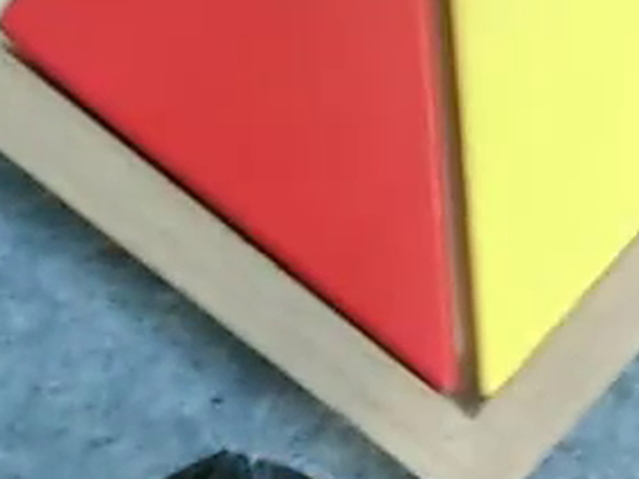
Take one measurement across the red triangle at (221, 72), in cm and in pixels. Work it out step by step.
Actual size ≈ 5.0 cm
Edges: (59, 83), (433, 58)
Size in the image = √((433 - 59)² + (83 - 58)²) = 375 px
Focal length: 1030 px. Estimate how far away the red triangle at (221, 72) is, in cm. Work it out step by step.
Depth = focal length · actual size / size in the image = 1030 · 5.0 / 375 = 13.7 cm
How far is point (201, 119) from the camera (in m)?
0.139
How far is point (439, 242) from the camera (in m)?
0.141
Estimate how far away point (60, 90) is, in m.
0.140
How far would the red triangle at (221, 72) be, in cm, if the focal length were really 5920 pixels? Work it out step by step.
Depth = focal length · actual size / size in the image = 5920 · 5.0 / 375 = 78.9 cm
